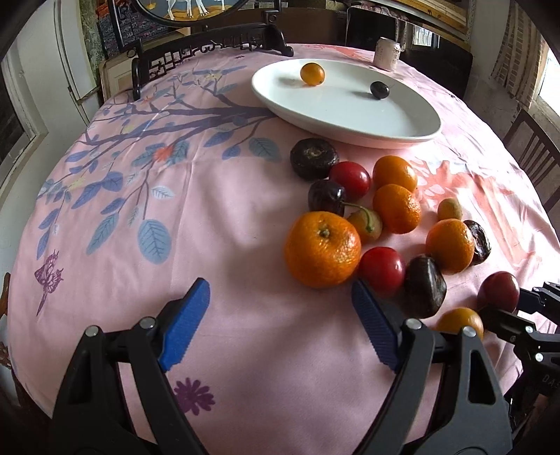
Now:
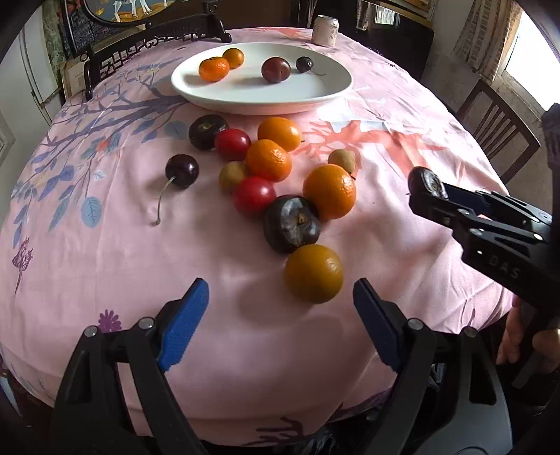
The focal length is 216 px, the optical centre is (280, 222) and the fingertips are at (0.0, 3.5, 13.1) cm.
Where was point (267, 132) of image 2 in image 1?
[389, 174]
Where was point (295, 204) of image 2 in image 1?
[430, 264]
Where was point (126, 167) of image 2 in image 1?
[203, 187]
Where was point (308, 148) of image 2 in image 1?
[416, 192]
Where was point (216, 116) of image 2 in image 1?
[323, 141]
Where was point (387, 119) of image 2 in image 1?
[466, 160]
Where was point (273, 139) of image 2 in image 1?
[404, 186]
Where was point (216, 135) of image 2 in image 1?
[332, 167]
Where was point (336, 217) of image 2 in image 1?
[454, 272]
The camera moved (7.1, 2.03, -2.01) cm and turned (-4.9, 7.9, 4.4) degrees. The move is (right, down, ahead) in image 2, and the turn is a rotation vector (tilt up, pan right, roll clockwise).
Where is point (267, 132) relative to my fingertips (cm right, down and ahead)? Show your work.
Match in image 1: (389, 174)
Lens distortion: too large to triangulate
Depth by eye ≈ 17.5 cm
Right of the camera ≈ -1.1 cm
Down from the camera ≈ -7.7 cm
From the fingertips = (right, down, depth) - fingertips = (-1.1, -7.7, 17.5) - (0.0, 3.5, 13.1) = (-1.1, -11.2, 4.4) cm
Would the fingertips close on that exact spot? no
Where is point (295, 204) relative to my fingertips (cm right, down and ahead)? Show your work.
Match in image 1: (430, 264)
Lens distortion: too large to triangulate
Depth by eye ≈ 14.1 cm
Right of the camera = (x - centre x) · depth / focal length = (295 - 280) · 14.1 / 216 = 1.0 cm
Down from the camera = (y - centre y) · depth / focal length = (204 - 222) · 14.1 / 216 = -1.2 cm
From the fingertips = (right, down, depth) - fingertips = (1.0, -1.2, 14.1) - (0.0, 3.5, 13.1) = (1.0, -4.7, 1.0) cm
Would the fingertips close on that exact spot? no
